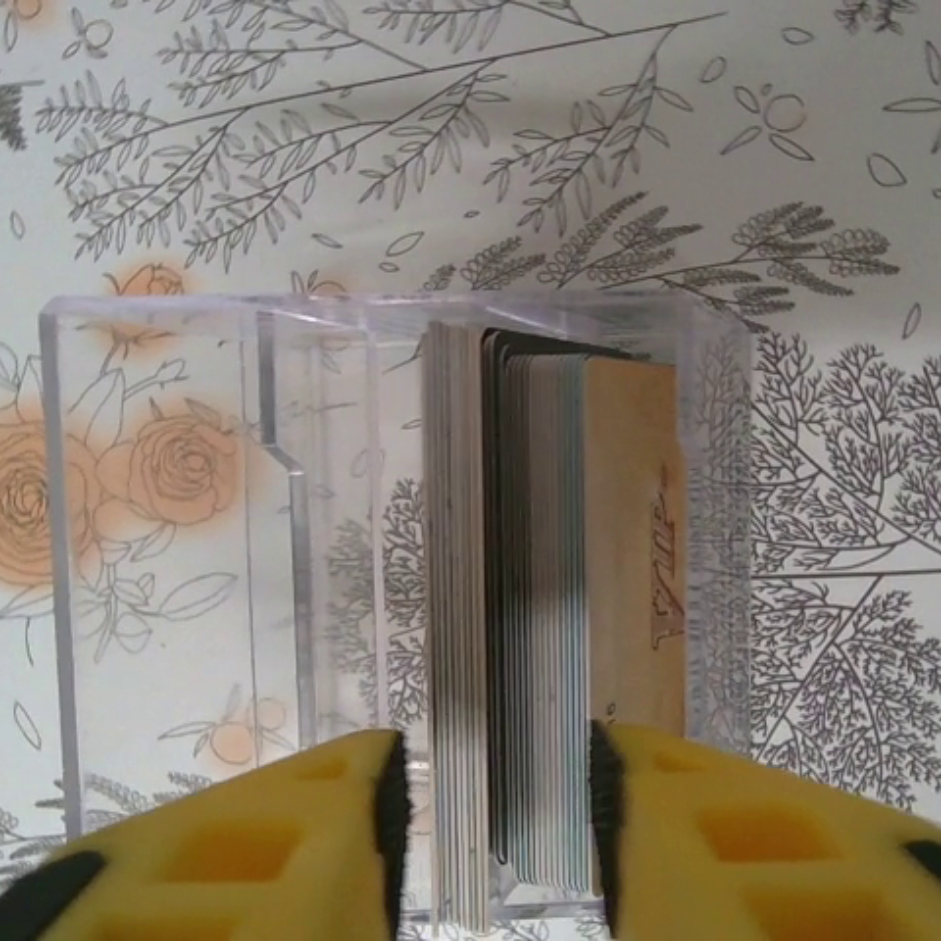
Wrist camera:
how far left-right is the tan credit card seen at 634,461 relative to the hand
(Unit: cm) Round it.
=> 2 cm to the right
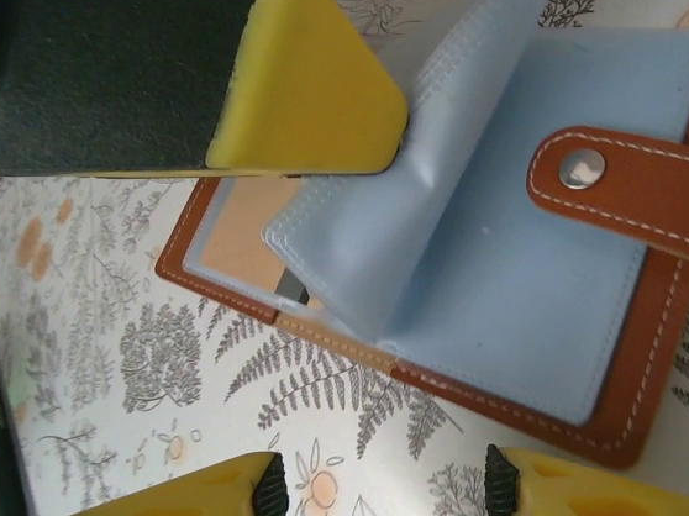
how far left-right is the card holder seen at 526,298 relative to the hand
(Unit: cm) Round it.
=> 3 cm to the right
